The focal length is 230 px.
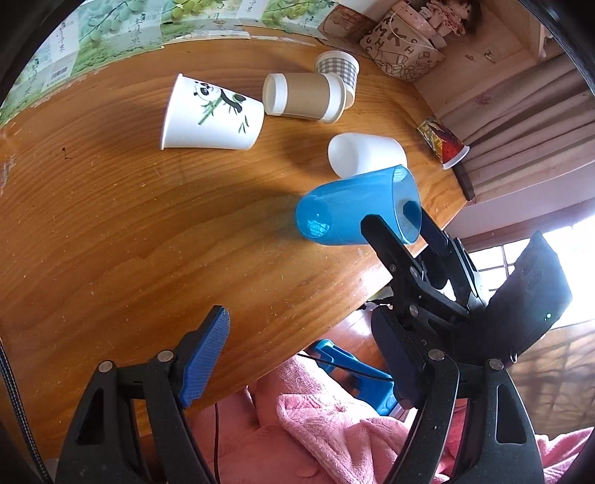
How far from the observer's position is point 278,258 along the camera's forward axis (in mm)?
215

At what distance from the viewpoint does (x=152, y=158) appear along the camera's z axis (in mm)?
175

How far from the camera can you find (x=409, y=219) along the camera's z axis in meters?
0.181

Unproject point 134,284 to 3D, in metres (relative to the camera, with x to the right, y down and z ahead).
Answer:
(-0.134, 0.029, 0.151)

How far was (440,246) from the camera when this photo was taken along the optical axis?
18.1cm

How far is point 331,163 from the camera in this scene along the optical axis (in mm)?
259

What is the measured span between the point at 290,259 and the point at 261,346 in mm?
86

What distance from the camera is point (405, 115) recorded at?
419 mm

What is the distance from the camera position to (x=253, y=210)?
212 millimetres

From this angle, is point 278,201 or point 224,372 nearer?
point 224,372

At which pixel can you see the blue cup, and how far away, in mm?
(353, 209), 164 mm

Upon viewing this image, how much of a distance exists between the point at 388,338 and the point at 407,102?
1.986 ft

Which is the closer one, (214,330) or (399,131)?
(214,330)

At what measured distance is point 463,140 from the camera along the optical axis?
523mm

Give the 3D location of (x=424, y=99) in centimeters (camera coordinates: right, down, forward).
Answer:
(41.0, -48.5, 54.1)

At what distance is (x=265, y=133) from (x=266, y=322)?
20.2 centimetres

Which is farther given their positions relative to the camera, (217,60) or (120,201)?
(217,60)

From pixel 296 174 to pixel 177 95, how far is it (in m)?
0.151
